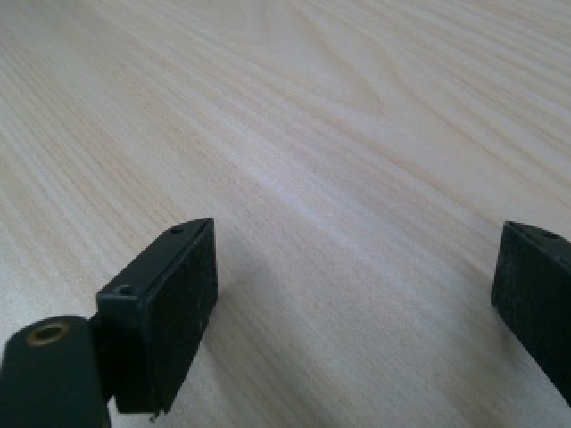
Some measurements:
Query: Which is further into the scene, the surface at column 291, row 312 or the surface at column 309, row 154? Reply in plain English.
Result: The surface at column 309, row 154 is the more distant one.
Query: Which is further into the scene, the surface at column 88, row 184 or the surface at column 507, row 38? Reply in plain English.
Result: The surface at column 507, row 38 is the more distant one.
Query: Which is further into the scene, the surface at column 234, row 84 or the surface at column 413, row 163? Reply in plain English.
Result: The surface at column 234, row 84 is the more distant one.
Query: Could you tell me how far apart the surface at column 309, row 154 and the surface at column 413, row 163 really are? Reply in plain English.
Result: roughly 34 mm
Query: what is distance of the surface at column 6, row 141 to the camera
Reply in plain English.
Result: The camera is 141 mm from the surface at column 6, row 141.
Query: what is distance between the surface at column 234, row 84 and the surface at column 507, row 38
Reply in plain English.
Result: Roughly 111 mm in a straight line.
